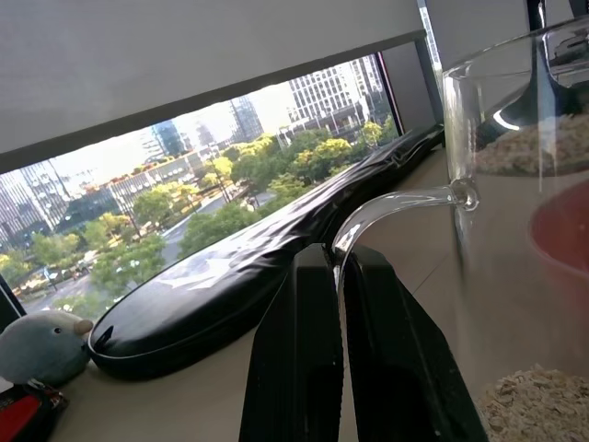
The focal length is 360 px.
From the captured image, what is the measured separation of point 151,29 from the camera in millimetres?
531

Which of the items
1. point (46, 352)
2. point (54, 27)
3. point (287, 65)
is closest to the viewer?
point (46, 352)

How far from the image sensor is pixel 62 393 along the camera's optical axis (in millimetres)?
326

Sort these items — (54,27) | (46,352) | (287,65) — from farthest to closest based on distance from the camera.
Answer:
(287,65)
(54,27)
(46,352)

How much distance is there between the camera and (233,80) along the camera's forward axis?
0.62 metres

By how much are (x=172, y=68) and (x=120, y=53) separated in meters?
0.07

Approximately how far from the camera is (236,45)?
0.62m

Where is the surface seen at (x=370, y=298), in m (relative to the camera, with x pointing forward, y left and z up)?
(0.070, -0.014, -0.014)

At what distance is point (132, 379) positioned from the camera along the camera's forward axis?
0.996 ft

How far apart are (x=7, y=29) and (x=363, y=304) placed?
0.58 m

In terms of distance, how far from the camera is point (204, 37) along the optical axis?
1.908 ft

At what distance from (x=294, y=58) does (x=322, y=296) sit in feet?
2.35

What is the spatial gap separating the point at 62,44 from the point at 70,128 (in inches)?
4.33

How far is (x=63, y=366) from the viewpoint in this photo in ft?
1.07

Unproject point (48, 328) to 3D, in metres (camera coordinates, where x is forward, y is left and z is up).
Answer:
(0.326, 0.226, -0.095)

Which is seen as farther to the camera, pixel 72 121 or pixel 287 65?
pixel 287 65

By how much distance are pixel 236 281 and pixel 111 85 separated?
366 millimetres

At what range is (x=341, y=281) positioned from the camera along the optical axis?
0.08 meters

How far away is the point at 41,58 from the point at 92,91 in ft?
0.22

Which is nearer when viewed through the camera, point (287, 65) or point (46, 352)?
point (46, 352)

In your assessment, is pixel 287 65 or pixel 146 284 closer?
pixel 146 284

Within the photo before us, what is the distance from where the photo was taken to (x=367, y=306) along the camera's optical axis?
6.8 cm

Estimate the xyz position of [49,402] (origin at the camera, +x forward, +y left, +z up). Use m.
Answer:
(0.277, 0.192, -0.139)
